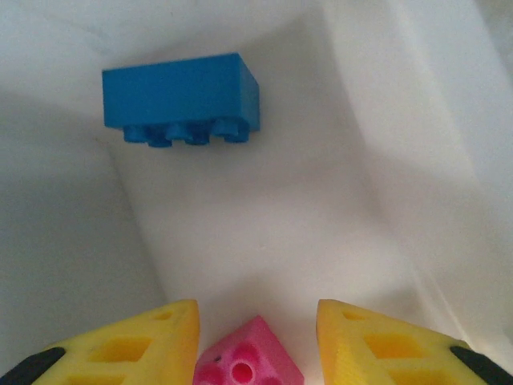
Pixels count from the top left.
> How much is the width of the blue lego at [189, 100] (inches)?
roughly 0.9 inches
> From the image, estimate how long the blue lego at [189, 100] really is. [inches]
roughly 2.1 inches
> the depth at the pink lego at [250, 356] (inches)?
roughly 4.2 inches
